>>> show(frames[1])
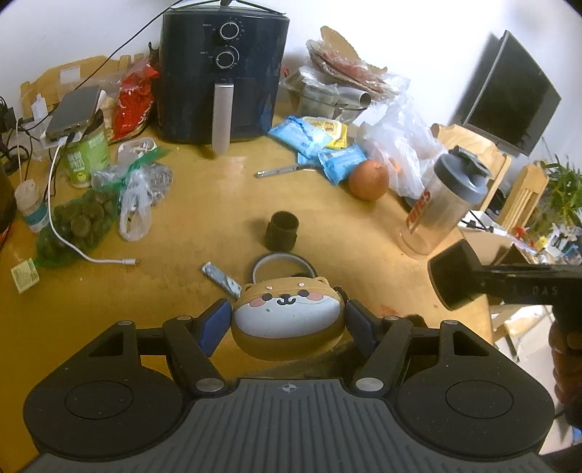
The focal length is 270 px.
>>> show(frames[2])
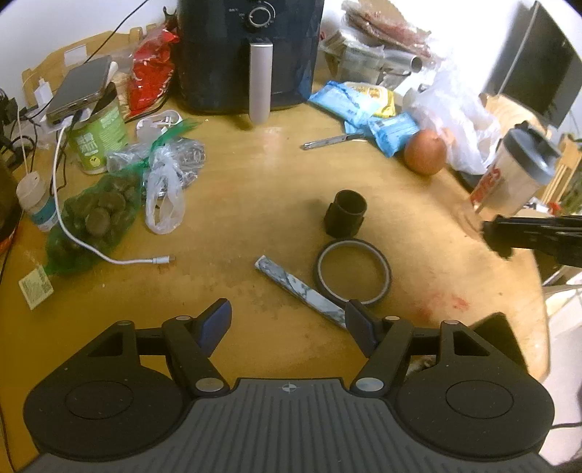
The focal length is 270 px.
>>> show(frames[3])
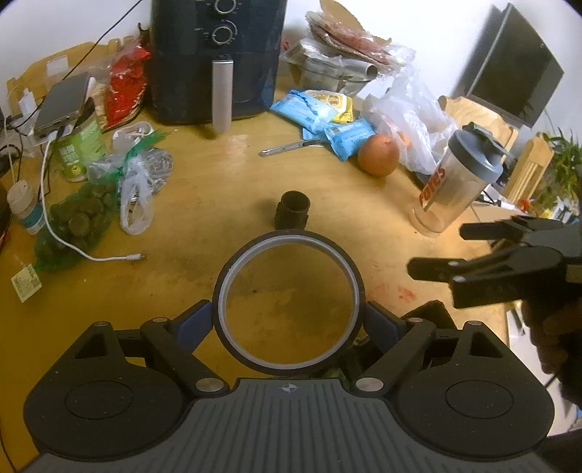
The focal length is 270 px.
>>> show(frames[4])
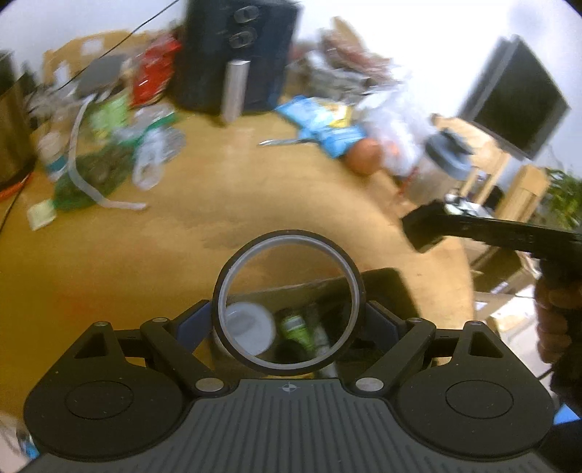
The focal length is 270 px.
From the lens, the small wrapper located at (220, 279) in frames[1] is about 32.9 cm away.
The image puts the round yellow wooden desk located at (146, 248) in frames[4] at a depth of 32.8 cm.
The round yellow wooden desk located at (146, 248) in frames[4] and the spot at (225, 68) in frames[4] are 38.2 cm apart.
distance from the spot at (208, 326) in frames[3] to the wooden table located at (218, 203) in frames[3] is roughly 27.5 cm
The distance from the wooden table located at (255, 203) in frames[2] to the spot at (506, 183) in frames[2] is 34.4 cm.
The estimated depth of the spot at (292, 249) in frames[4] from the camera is 38.9 cm.
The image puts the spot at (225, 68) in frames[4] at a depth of 45.1 cm.
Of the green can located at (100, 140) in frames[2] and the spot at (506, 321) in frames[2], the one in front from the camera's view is the spot at (506, 321) in frames[2].
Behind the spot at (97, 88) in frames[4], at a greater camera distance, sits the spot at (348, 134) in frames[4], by 26.9 cm.
